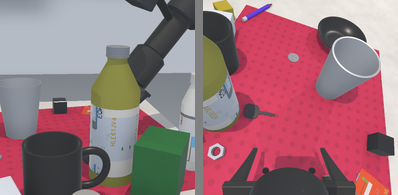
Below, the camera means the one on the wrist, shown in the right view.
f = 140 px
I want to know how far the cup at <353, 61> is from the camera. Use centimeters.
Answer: 26.0 cm from the camera.
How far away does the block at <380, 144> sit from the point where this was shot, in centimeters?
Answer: About 24.0 cm.
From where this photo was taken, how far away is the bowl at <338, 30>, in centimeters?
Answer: I'd estimate 38.1 cm.
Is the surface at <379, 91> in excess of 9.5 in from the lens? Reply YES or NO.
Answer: YES
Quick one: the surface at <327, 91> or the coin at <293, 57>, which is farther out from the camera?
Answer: It would be the coin at <293, 57>.
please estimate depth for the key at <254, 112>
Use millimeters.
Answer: Estimated at 231 mm.
